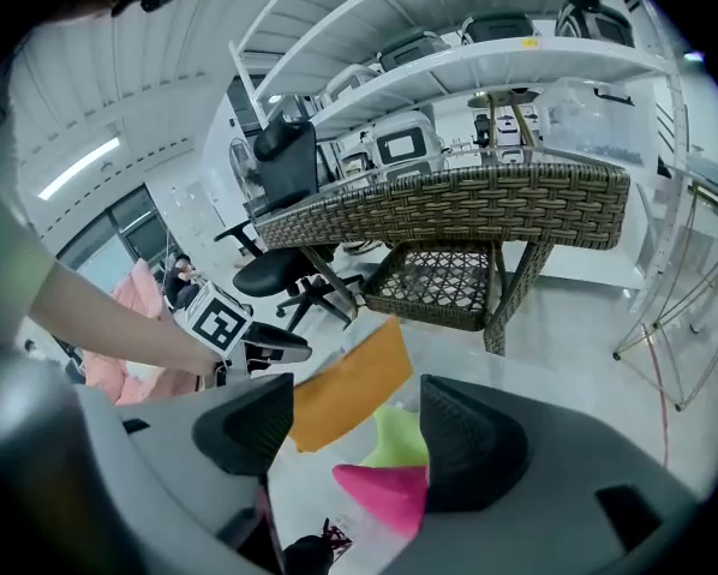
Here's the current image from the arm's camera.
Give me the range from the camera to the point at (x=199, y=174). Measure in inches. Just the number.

101.2

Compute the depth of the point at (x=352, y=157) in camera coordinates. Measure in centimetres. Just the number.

222.9

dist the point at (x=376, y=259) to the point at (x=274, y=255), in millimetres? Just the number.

653

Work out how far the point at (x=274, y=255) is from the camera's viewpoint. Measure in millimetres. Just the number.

886

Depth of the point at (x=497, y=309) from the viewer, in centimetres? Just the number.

27.4

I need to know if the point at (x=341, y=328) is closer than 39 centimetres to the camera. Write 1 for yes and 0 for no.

0

